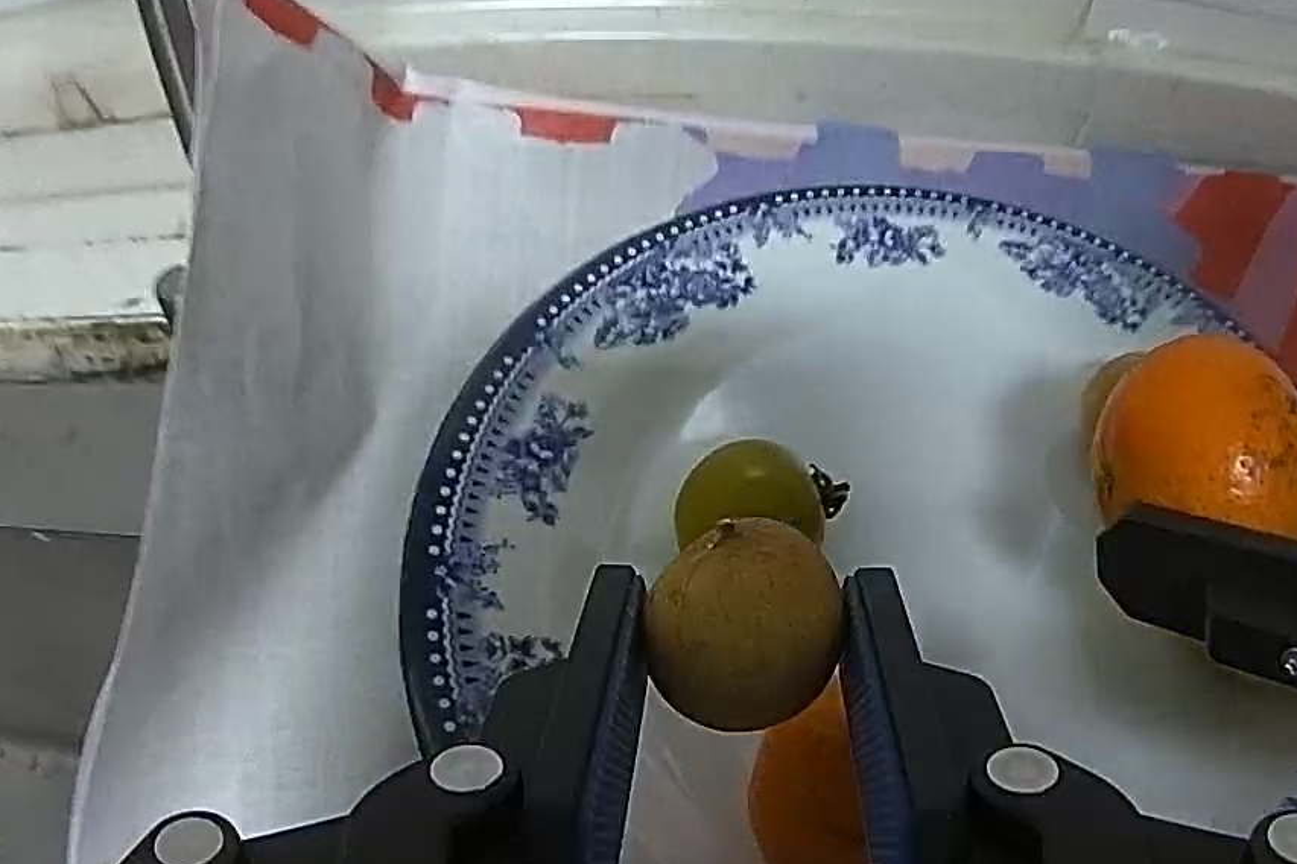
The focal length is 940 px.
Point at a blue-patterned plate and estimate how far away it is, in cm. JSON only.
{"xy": [908, 336], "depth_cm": 22.3}
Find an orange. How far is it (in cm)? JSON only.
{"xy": [1205, 426], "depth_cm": 12.5}
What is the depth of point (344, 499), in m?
0.17
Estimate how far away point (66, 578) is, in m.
0.18
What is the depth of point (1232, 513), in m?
0.12
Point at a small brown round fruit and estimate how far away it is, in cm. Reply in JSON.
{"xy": [739, 618], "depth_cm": 10.4}
